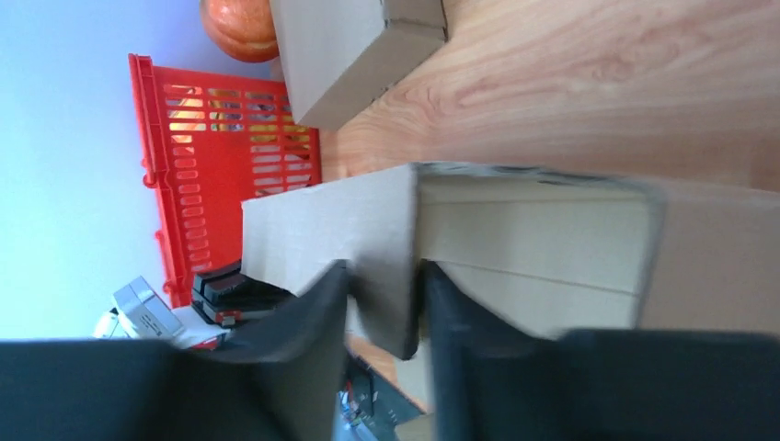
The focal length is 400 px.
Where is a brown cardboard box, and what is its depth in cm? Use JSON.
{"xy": [356, 43], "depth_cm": 36.3}
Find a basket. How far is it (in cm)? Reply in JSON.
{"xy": [231, 153], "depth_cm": 54.2}
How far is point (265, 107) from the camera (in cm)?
56.5
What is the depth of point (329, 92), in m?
0.443
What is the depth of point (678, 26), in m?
0.202
